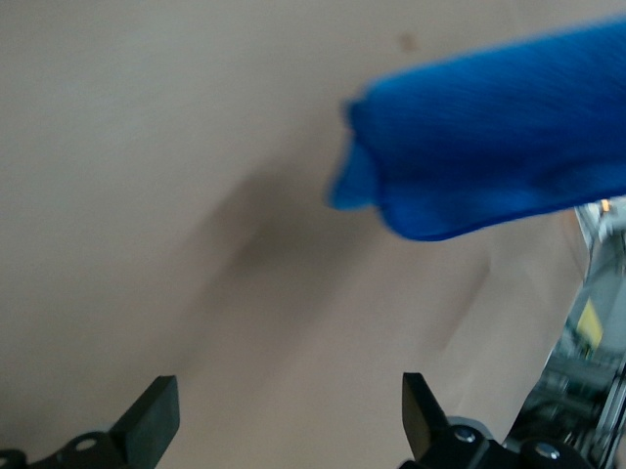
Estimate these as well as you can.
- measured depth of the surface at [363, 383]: 0.521m
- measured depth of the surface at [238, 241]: 0.407m
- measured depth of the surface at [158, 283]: 0.363m
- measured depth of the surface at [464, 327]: 0.647m
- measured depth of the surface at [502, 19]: 0.668m
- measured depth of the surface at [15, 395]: 0.304m
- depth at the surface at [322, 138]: 0.462m
